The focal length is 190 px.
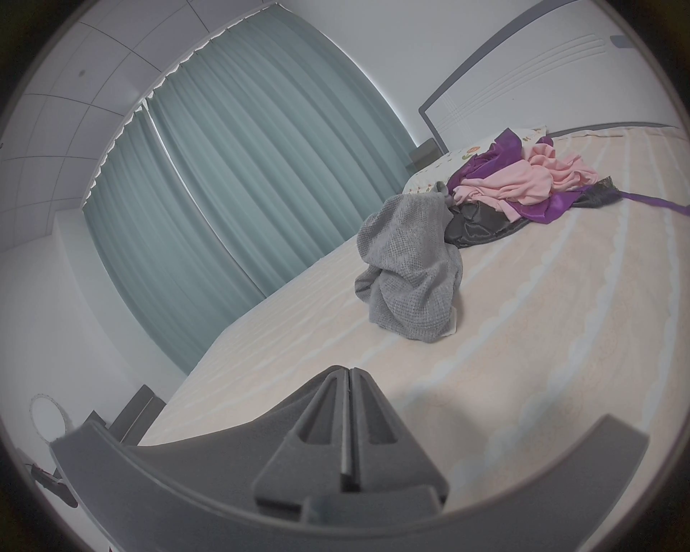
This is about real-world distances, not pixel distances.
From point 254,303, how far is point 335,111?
168.0cm

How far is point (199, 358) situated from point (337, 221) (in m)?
2.128

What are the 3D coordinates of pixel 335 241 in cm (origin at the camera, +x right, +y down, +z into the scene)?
(-6.7, -26.2, 140.2)

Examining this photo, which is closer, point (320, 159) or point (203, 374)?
point (203, 374)

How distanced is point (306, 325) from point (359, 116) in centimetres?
155.2

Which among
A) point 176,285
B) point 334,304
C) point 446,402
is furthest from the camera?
point 176,285

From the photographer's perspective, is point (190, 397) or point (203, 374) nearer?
point (190, 397)

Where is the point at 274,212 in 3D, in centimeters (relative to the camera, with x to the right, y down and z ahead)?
(-51.9, -47.2, 129.3)

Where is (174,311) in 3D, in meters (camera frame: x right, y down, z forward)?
(-1.742, 0.356, 1.474)

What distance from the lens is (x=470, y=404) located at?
0.333 feet

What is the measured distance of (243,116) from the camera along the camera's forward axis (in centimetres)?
103.1

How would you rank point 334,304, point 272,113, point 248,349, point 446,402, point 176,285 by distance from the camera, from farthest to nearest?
point 176,285 > point 272,113 > point 248,349 > point 334,304 > point 446,402

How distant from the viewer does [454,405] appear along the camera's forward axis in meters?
0.109

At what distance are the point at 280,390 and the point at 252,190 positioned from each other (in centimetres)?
139.9

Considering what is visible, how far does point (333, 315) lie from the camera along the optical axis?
1.183 feet

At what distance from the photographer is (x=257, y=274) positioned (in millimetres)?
1416

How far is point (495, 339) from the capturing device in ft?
0.422

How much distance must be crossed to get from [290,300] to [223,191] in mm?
1154

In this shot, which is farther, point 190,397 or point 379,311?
point 190,397

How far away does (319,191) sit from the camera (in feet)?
4.217

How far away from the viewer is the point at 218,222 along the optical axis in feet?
4.151

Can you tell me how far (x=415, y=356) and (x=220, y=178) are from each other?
5.412 ft

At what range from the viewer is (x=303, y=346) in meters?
0.327
